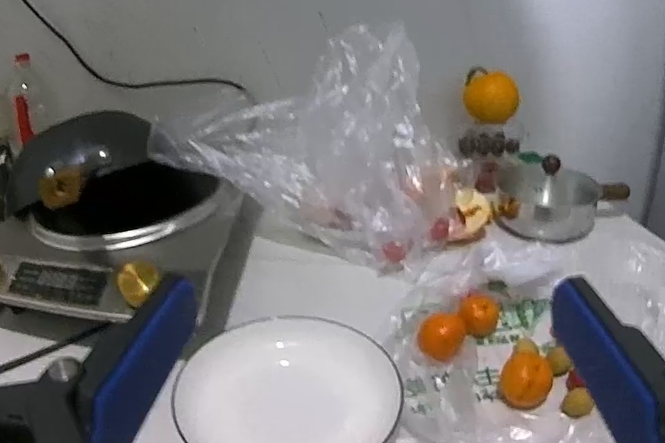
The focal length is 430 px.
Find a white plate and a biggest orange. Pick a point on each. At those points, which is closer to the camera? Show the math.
White plate: at (282, 404), depth ~ 29.7 cm
Biggest orange: at (491, 98), depth ~ 67.9 cm
Compare the depths: 29.7 < 67.9
Answer: white plate
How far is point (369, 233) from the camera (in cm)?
50.8
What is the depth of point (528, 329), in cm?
39.0
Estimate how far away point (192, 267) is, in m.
0.360
